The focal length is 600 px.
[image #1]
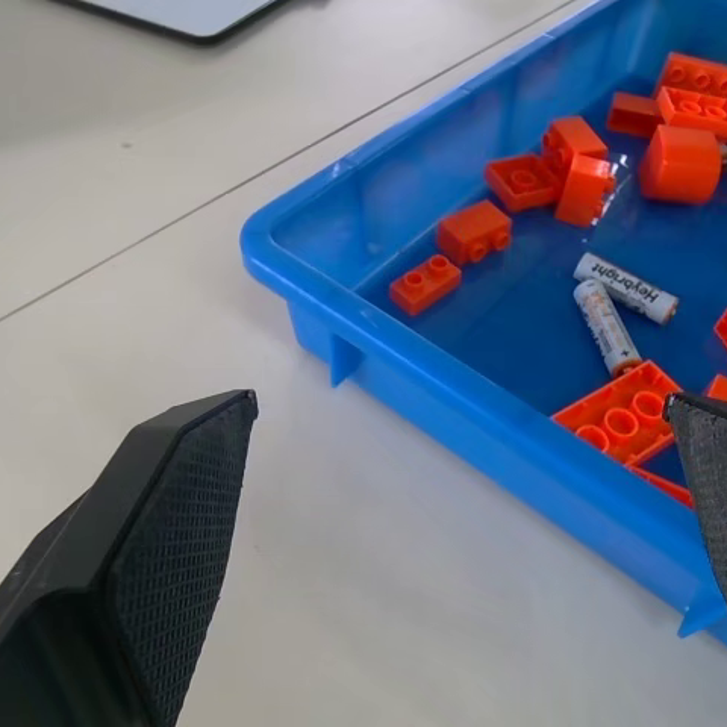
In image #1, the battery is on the right.
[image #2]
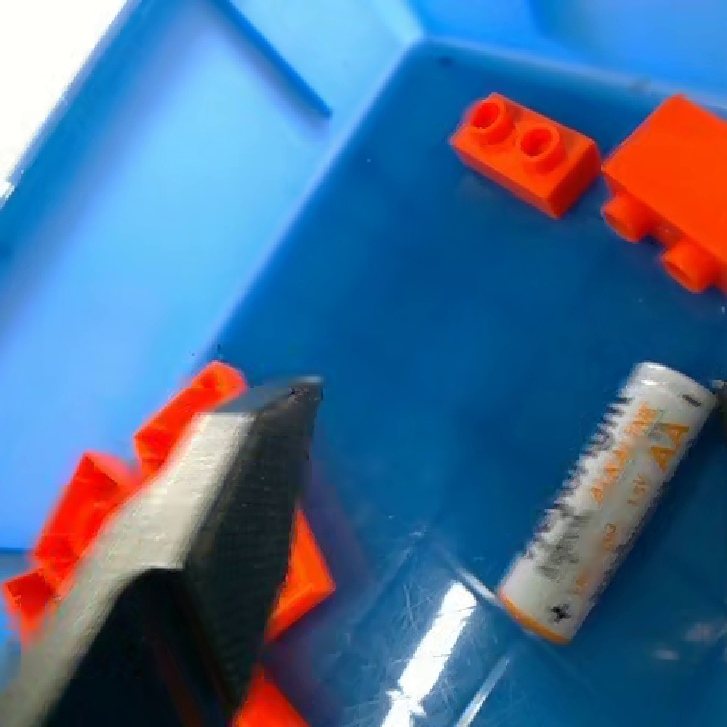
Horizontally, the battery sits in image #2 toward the right.
